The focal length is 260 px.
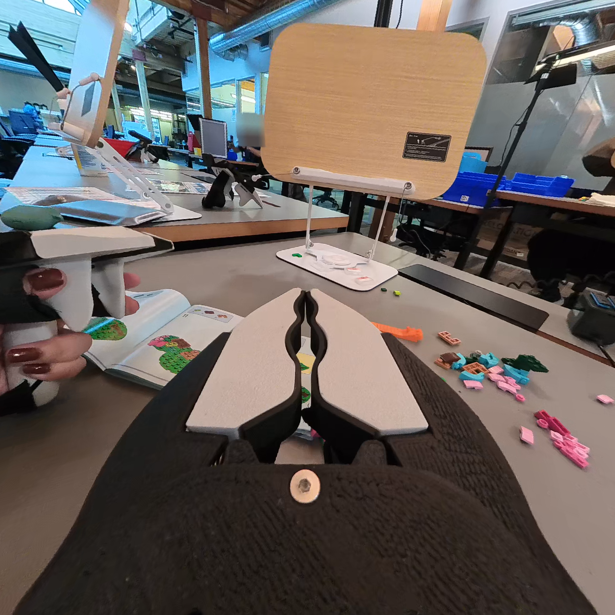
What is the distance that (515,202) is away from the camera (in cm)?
139.2

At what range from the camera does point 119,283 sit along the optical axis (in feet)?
0.63

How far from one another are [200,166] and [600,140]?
5199mm

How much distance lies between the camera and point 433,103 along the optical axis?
412 millimetres

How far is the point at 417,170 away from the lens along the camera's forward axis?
43.5 cm

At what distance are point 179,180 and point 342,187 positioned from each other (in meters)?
0.90

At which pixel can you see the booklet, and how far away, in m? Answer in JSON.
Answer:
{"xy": [159, 332], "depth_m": 0.280}

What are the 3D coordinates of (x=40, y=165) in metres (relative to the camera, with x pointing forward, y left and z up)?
(1.004, 1.040, 0.554)

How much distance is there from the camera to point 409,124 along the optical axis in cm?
42.3

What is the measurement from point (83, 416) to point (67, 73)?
6.79 meters

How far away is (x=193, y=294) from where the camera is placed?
0.37 metres

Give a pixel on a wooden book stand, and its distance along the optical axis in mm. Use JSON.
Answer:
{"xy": [369, 110], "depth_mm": 427}

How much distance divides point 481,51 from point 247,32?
6.13m

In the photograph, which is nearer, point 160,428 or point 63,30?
point 160,428

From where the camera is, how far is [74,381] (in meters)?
0.22

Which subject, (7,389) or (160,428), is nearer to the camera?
(160,428)

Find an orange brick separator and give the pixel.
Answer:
(397, 332)

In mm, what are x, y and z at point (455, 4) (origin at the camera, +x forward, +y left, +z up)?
(2936, -1686, 3450)

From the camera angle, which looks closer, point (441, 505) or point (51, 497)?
point (441, 505)

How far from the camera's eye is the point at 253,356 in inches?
3.33
